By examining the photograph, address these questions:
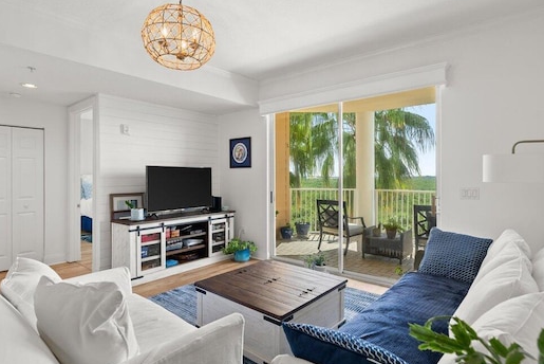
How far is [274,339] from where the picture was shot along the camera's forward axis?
6.94 feet

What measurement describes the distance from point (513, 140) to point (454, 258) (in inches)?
50.8

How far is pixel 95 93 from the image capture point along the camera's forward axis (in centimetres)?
393

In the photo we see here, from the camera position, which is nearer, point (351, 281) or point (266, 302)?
point (266, 302)

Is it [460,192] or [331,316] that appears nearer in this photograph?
[331,316]

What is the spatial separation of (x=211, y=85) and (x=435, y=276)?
327cm

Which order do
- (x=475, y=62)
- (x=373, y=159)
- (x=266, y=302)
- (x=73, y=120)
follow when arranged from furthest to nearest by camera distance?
(x=73, y=120)
(x=373, y=159)
(x=475, y=62)
(x=266, y=302)

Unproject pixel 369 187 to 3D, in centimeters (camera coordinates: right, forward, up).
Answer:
(118, 396, -7)

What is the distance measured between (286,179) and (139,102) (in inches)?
91.9

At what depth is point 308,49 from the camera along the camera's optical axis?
3.60m

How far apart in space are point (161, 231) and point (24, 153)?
2238 millimetres

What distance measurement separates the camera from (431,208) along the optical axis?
3.54 m

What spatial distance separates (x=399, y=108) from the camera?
3657 mm

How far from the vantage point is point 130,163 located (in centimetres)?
429

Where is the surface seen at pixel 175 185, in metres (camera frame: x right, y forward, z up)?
(-1.34, 4.47, -0.05)

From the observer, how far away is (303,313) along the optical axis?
7.44 ft

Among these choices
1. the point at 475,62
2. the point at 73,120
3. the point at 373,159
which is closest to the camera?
the point at 475,62

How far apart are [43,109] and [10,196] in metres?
1.27

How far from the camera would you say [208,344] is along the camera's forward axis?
1.25 meters

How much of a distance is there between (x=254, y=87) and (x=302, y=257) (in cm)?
259

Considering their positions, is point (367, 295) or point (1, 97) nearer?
point (367, 295)

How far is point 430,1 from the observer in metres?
2.64

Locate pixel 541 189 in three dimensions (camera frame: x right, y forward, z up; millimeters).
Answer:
(2330, 2838, -65)
